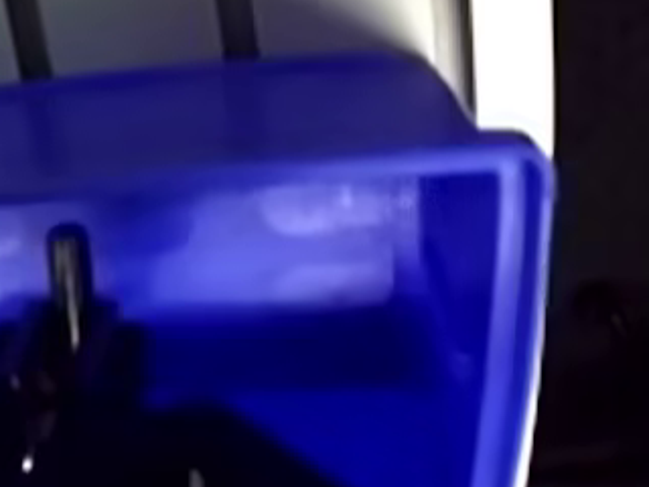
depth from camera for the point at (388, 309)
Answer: 20.4 cm
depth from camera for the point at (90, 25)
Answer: 17.1 cm
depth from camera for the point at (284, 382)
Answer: 20.9 cm
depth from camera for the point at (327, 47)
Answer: 17.6 cm
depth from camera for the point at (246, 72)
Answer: 16.6 cm
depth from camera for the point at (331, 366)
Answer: 20.7 cm
